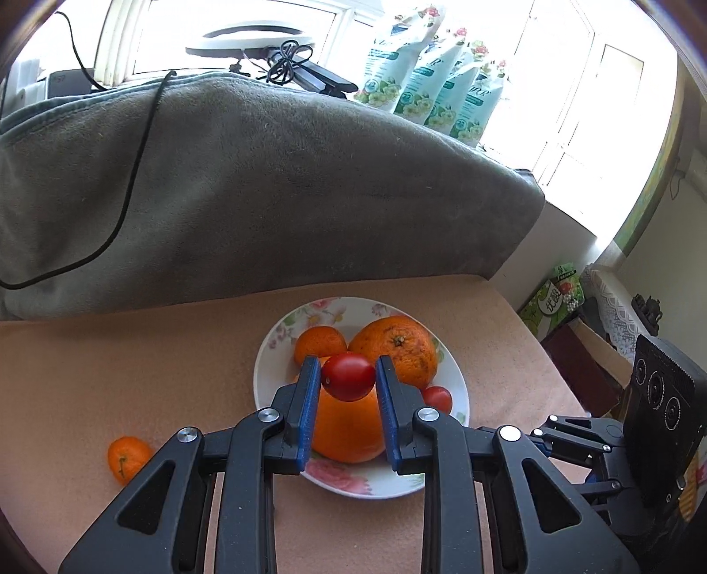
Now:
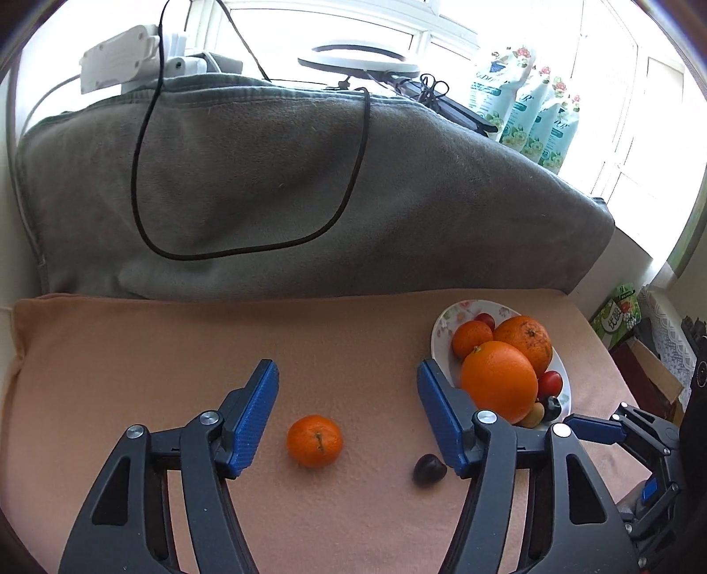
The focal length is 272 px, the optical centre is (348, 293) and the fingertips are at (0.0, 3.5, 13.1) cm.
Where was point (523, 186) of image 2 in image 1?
[387, 151]
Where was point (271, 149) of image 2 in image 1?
[66, 167]
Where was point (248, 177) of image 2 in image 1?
[53, 199]
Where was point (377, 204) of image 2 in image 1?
[172, 201]
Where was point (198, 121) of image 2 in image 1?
[11, 158]
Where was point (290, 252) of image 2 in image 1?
[103, 265]
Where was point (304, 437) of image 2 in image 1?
[114, 461]
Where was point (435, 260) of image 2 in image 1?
[268, 255]
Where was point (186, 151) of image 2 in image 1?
[11, 185]
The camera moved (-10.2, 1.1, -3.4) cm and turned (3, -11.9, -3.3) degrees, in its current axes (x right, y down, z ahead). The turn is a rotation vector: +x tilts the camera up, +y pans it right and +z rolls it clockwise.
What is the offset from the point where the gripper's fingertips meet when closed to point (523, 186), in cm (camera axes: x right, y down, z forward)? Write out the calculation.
Same point in image 1: (387, 151)
Lens distortion: too large to triangulate
Depth ≈ 21.8 cm
Right of the camera ≈ 17.8 cm
Down from the camera ≈ -10.8 cm
From the fingertips = (right, down, depth) - fingertips = (17.8, -10.8, 21.8) - (0.0, 3.5, 13.1) = (17.8, -14.3, 8.7) cm
Between the fingers? no
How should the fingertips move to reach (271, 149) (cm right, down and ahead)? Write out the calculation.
Same point in image 1: (66, 167)
Lens distortion: too large to triangulate
Depth ≈ 15.6 cm
Right of the camera ≈ -5.0 cm
Down from the camera ≈ -9.4 cm
From the fingertips = (right, down, depth) - fingertips = (-5.0, -9.4, 15.6) - (0.0, 3.5, 13.1) = (-5.0, -12.9, 2.5) cm
Between the fingers? no
